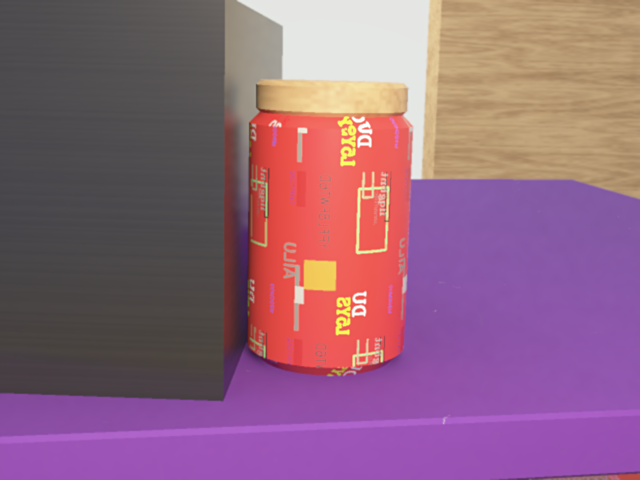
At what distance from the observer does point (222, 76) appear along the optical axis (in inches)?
14.49

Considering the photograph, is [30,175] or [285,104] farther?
[285,104]

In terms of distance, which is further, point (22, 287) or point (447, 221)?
point (447, 221)

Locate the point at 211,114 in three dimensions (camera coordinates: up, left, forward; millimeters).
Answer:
(51, 44, 371)

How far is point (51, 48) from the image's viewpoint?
1.209ft

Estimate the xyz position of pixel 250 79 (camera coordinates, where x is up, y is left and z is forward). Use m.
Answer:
(0.081, 0.035, 0.460)

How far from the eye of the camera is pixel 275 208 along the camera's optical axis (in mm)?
417

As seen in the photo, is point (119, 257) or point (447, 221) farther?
point (447, 221)

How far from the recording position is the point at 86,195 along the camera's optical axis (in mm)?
379

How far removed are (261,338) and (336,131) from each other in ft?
0.349

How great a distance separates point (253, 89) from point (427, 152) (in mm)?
1815

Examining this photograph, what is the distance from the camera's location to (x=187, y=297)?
0.386m

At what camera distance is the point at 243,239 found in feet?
1.478

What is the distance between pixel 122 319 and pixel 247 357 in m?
0.084

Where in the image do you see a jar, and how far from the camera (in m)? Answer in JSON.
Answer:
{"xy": [328, 224], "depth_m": 0.410}

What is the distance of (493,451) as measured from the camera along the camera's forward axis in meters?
0.386

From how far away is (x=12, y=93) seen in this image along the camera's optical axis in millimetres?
372

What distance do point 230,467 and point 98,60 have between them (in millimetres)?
172
